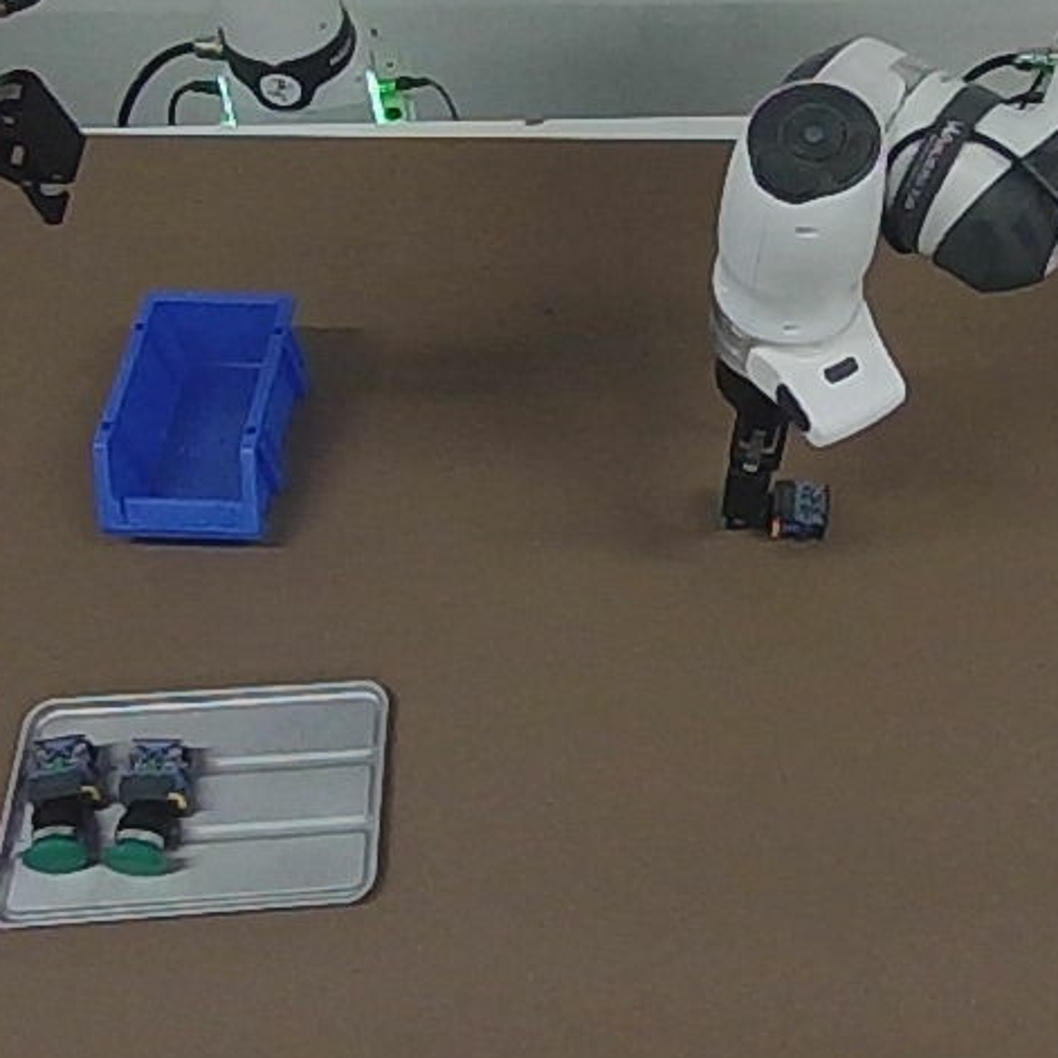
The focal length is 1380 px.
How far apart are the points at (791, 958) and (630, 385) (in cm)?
44.5
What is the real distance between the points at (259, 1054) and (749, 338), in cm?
50.2
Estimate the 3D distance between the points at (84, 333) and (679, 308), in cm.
47.5
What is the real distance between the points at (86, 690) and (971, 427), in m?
0.657
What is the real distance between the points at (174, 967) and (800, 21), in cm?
147.2
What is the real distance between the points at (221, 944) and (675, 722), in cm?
30.7
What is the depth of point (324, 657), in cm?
94.7
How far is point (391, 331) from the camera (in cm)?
111.0
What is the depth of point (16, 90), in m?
0.661
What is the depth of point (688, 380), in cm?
108.9
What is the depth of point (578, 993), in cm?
82.3
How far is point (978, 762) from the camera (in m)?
0.909
